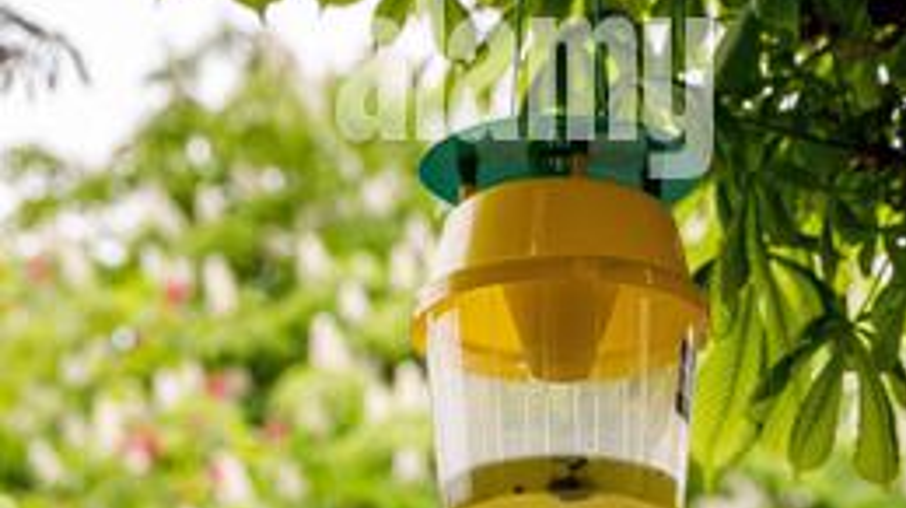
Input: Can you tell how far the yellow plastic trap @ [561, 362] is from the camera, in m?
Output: 2.05
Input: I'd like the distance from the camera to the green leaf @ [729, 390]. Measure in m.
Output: 2.36
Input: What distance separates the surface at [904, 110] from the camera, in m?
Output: 2.32
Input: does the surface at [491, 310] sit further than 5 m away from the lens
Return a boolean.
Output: False
